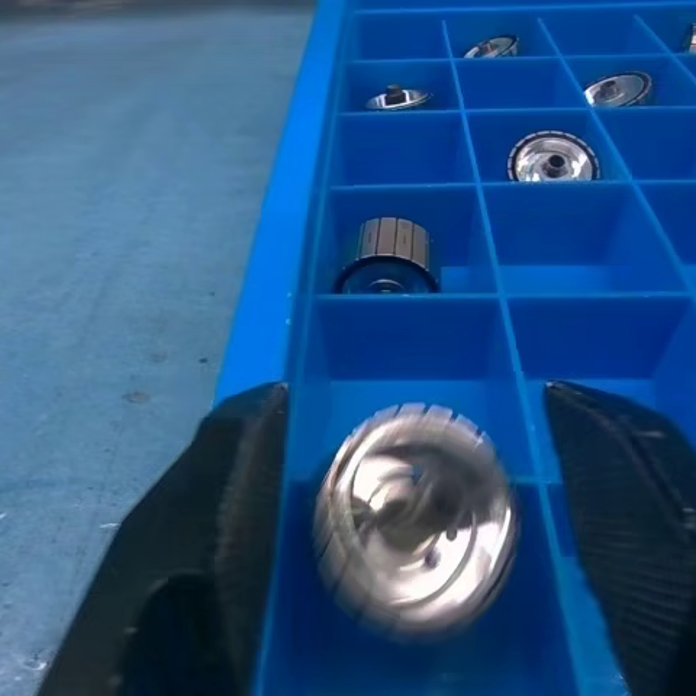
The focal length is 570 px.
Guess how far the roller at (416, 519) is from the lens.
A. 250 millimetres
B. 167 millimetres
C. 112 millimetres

C

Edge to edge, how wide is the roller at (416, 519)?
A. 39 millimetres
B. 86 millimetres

A

